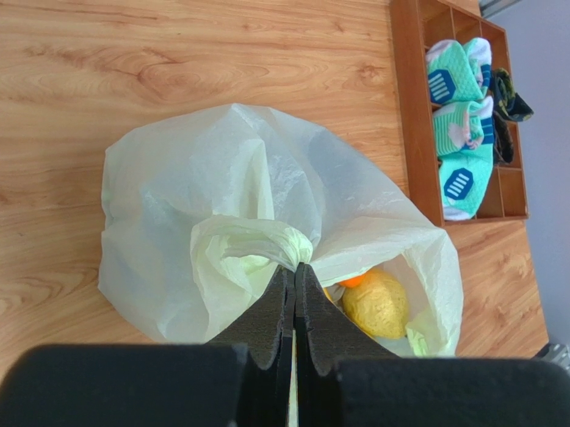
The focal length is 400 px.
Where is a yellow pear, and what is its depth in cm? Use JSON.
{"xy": [374, 301], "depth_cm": 44.0}
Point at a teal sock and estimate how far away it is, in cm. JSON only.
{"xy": [453, 83], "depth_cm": 55.2}
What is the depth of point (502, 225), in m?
0.731
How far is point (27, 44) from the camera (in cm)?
32.1
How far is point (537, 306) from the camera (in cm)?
78.2
